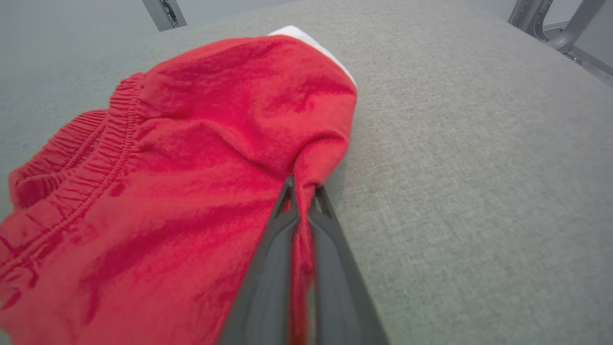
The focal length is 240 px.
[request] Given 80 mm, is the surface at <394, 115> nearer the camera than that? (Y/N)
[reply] N
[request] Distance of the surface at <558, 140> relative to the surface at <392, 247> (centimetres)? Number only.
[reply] 11.7
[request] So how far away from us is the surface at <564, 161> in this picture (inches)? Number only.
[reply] 4.6
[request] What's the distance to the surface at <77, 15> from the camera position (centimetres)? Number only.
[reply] 50.8
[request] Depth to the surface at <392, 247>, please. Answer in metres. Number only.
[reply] 0.099
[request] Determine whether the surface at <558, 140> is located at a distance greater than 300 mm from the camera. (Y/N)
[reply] N
